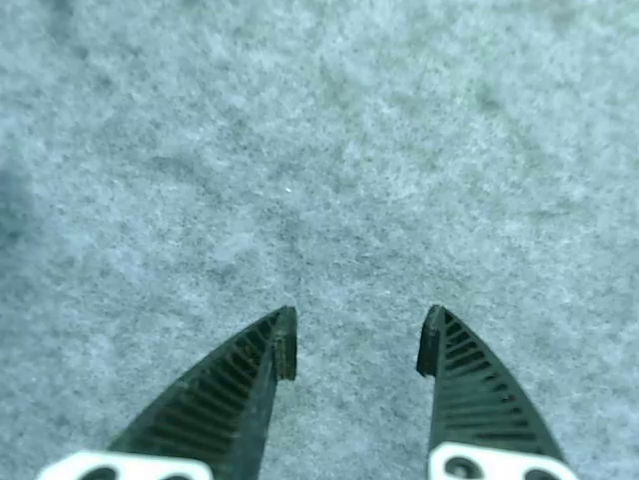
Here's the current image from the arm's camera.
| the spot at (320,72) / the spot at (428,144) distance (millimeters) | 39 |
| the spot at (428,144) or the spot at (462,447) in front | spot at (462,447) |
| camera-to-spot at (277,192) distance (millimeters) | 134 |
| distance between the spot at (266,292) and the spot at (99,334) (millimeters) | 50 |
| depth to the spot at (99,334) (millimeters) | 132 |
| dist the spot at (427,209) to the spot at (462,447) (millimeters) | 75 |
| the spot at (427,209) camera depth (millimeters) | 137 |
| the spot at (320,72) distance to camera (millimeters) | 133 |
